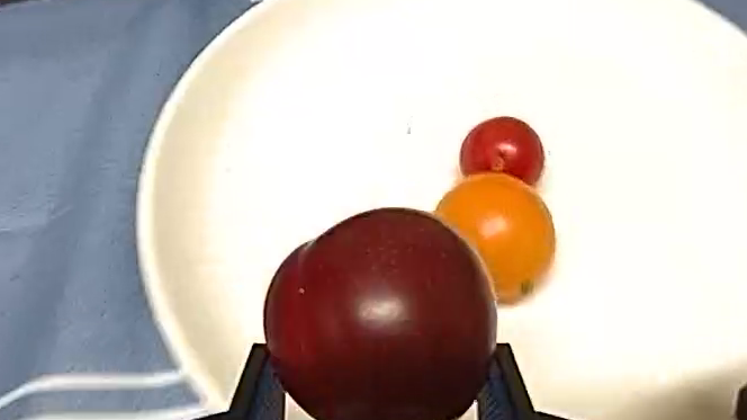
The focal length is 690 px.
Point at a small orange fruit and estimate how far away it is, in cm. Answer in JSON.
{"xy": [498, 234], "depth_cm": 20.1}
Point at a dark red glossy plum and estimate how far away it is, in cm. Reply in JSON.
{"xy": [380, 324], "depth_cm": 10.2}
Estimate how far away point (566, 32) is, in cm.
29.8
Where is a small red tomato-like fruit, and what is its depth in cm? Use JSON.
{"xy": [502, 150], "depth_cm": 22.8}
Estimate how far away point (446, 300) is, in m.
0.106
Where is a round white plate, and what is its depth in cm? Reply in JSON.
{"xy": [333, 41], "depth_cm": 28.4}
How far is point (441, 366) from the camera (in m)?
0.105
